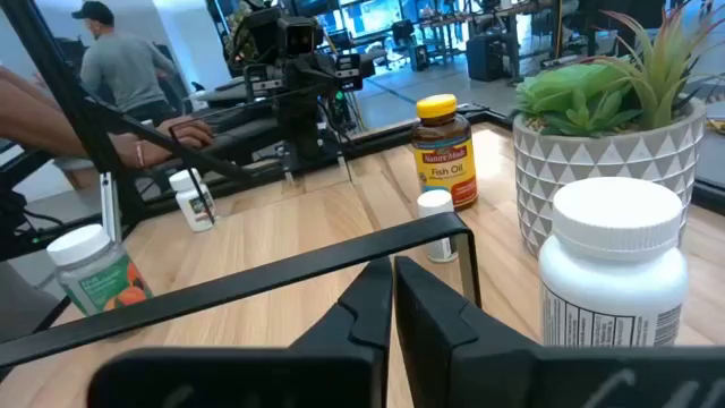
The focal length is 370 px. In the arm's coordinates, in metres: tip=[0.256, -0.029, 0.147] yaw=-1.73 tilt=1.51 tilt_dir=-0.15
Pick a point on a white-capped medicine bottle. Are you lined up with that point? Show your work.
White-capped medicine bottle: at (613, 262)
Going straight down, the gripper lands: below the picture
Gap right in the picture ≈ 0.094 m
Gap up in the picture ≈ 0.049 m
Picture right, in the arm's axes = (cos(yaw), sin(yaw)) = (cos(-1.73), sin(-1.73)) = (-0.159, -0.987)
Picture up, in the arm's axes = (-sin(yaw), cos(yaw)) = (0.987, -0.159)
Move = gap right × picture right + gap up × picture up = 0.094 × (-0.159, -0.987) + 0.049 × (0.987, -0.159) = (0.033, -0.101) m
New position = tip + move = (0.256, -0.029) + (0.033, -0.101) = (0.289, -0.130) m
Length of the move = √(0.033² + (-0.101)²) = 0.106 m
Lined up (within 0.02 m)? 0.106 ≥ 0.02, so no
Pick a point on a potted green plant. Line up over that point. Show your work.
Potted green plant: at (587, 135)
Going straight down, the gripper lands: below the picture
Gap right in the picture ≈ 0.150 m
Gap up in the picture ≈ 0.170 m
Picture right, in the arm's axes = (cos(yaw), sin(yaw)) = (cos(-1.73), sin(-1.73)) = (-0.159, -0.987)
Picture up, in the arm's axes = (-sin(yaw), cos(yaw)) = (0.987, -0.159)
Move = gap right × picture right + gap up × picture up = 0.150 × (-0.159, -0.987) + 0.170 × (0.987, -0.159) = (0.144, -0.175) m
New position = tip + move = (0.256, -0.029) + (0.144, -0.175) = (0.400, -0.204) m
Length of the move = √(0.144² + (-0.175)²) = 0.227 m
Lined up to begin with (within 0.02 m)? 0.227 ≥ 0.02, so no
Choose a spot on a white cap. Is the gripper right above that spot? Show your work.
White cap: at (617, 213)
Going straight down, the gripper lands: below the picture
Gap right in the picture ≈ 0.102 m
Gap up in the picture ≈ 0.059 m
Picture right, in the arm's axes = (cos(yaw), sin(yaw)) = (cos(-1.73), sin(-1.73)) = (-0.159, -0.987)
Picture up, in the arm's axes = (-sin(yaw), cos(yaw)) = (0.987, -0.159)
Move = gap right × picture right + gap up × picture up = 0.102 × (-0.159, -0.987) + 0.059 × (0.987, -0.159) = (0.042, -0.110) m
New position = tip + move = (0.256, -0.029) + (0.042, -0.110) = (0.298, -0.139) m
Length of the move = √(0.042² + (-0.110)²) = 0.118 m
Lined up (within 0.02 m)? 0.118 ≥ 0.02, so no
